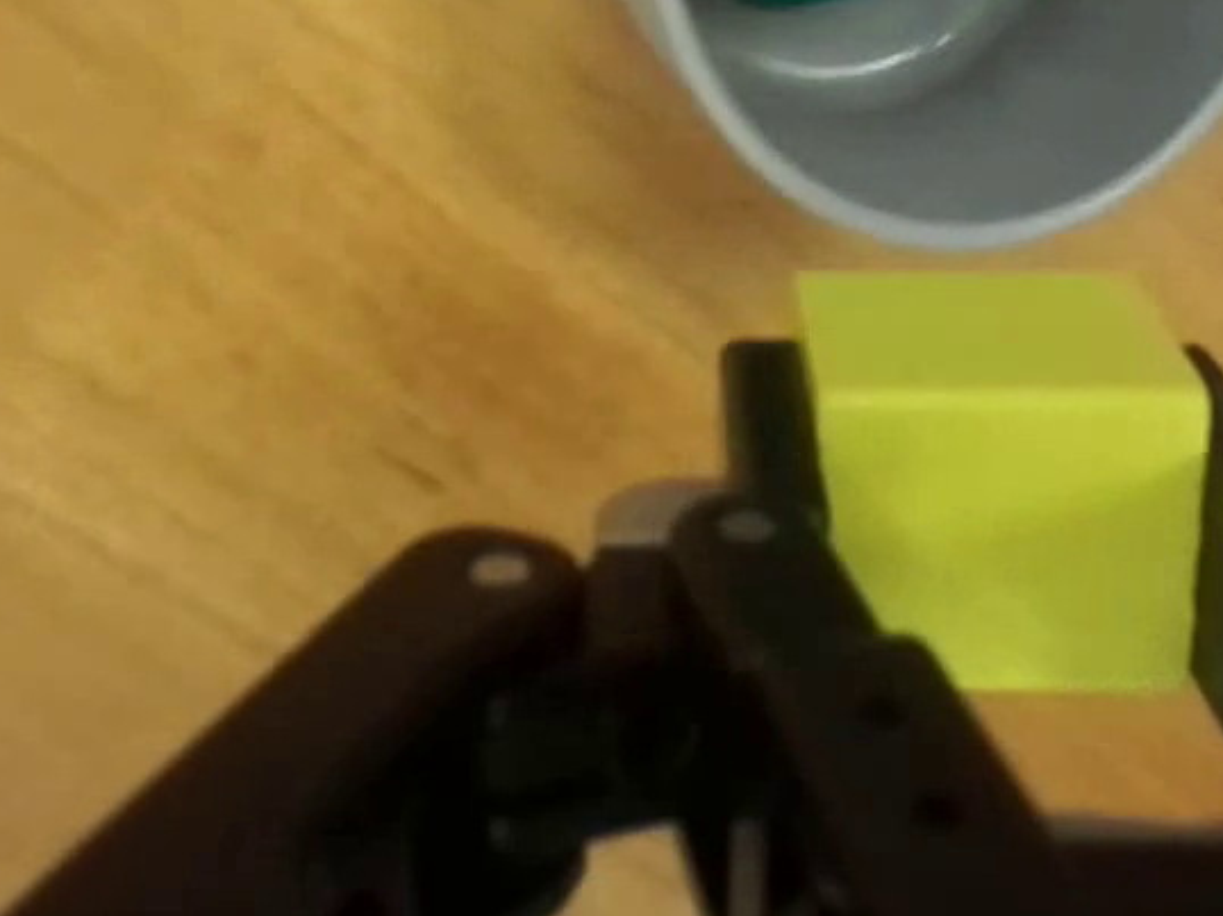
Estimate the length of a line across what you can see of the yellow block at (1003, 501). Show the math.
True span ≈ 4.0 cm
Edge pixels: (1003, 276), (1003, 692)
Span in the image = 692 - 276 = 416 px
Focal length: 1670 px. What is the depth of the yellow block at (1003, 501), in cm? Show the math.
Distance = focal length * true span / span in the image = 1670 * 4.0 / 416 = 16.1 cm
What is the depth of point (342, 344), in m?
0.253
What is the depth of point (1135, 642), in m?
0.150
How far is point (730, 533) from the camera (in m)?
0.126
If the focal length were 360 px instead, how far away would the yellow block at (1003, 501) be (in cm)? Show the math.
Distance = focal length * true span / span in the image = 360 * 4.0 / 416 = 3.5 cm
